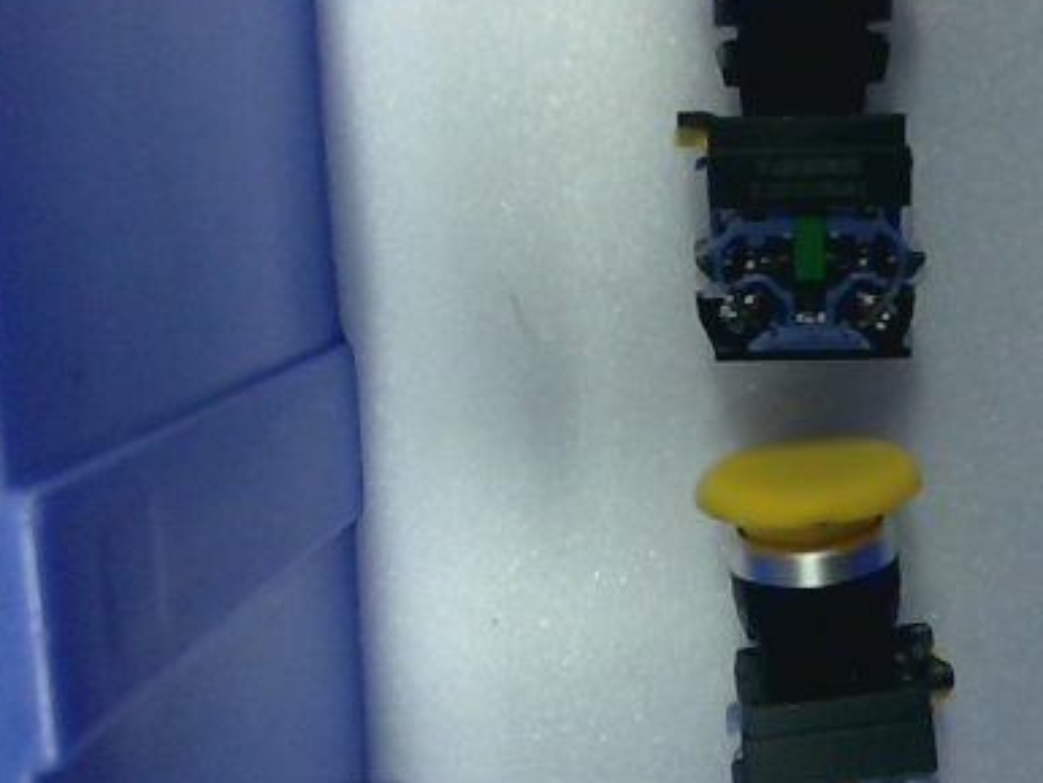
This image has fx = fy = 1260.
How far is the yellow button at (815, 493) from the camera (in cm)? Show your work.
Actual size ≈ 3.8 cm
Endpoints: (697, 493), (917, 493)
Size in the image = 917 - 697 = 220 px
Depth = focal length * actual size / size in the image = 1260 * 3.8 / 220 = 21.8 cm
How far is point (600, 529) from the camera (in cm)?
23.9
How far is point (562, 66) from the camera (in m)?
0.23
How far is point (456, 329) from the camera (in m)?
0.23
